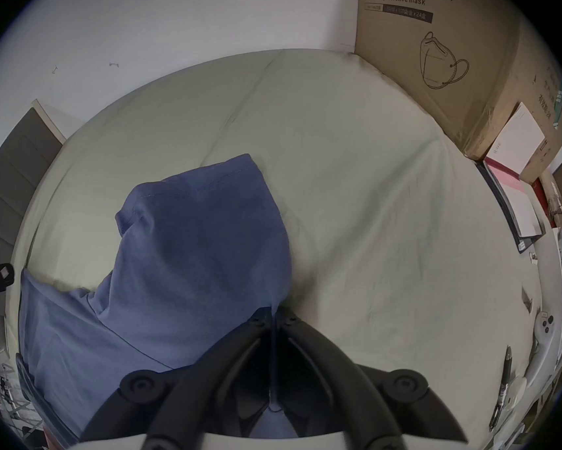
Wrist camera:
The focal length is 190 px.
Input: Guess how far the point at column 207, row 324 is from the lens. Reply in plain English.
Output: Around 11.6 centimeters.
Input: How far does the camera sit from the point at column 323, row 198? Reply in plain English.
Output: 15.6 centimeters.
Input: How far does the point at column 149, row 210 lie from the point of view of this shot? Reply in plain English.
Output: Estimated at 14.3 centimeters.
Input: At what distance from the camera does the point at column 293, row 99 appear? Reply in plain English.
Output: 24.2 centimeters from the camera.
